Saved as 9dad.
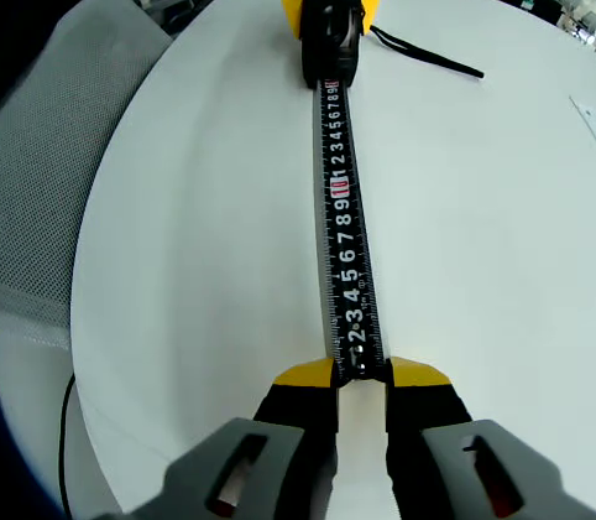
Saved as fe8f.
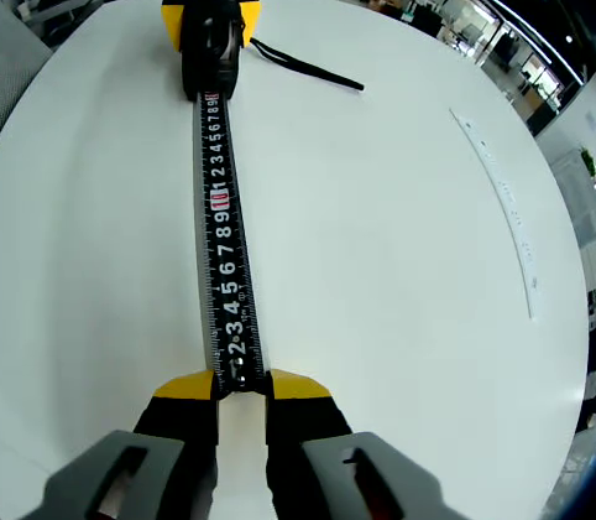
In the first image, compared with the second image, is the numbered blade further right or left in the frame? right
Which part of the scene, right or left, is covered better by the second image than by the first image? right
